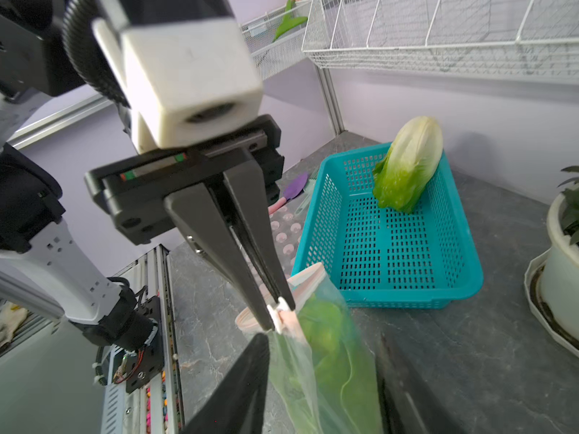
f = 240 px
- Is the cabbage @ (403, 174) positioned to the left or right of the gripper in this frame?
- right
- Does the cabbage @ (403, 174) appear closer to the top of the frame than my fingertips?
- yes
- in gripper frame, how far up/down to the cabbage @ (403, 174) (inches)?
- down by 2.5 inches
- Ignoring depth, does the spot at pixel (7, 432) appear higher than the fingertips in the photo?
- no
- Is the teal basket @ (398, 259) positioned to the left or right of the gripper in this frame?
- right
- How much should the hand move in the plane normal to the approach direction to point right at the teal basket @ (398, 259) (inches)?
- right by 5.9 inches, then down by 7.8 inches
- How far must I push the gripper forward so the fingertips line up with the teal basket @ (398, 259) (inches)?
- 12.6 inches
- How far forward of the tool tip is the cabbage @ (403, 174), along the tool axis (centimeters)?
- 39.0 centimeters
